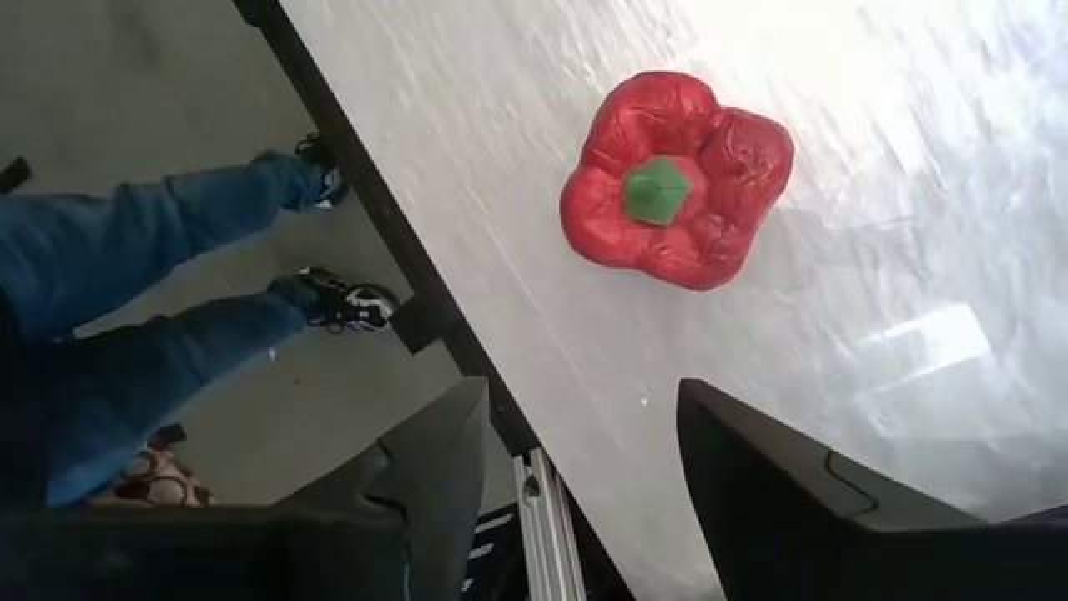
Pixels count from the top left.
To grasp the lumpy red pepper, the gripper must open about 0.06 meters.
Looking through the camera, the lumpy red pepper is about 0.17 meters away.
